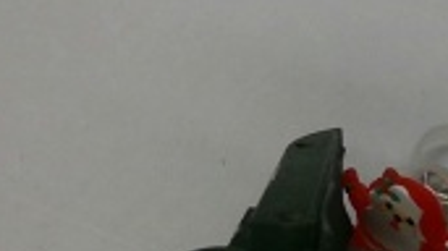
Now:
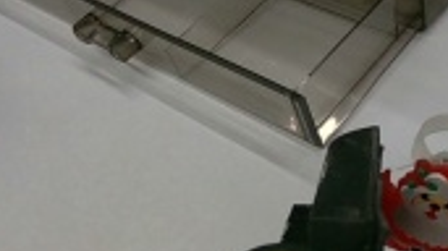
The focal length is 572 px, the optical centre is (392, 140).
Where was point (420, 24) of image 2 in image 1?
out of view
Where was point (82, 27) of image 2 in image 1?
out of view
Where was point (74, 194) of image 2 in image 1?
out of view
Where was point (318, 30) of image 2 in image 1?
out of view
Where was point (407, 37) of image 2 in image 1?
out of view
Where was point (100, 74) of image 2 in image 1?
out of view
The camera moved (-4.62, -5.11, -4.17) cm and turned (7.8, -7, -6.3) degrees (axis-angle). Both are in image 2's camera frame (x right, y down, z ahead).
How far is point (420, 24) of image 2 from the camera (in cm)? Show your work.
Match in image 1: out of view, so can't triangulate
Depth by eye ≈ 25.1 cm
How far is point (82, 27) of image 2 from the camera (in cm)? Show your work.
Match in image 1: out of view, so can't triangulate
Depth by eye ≈ 25.3 cm
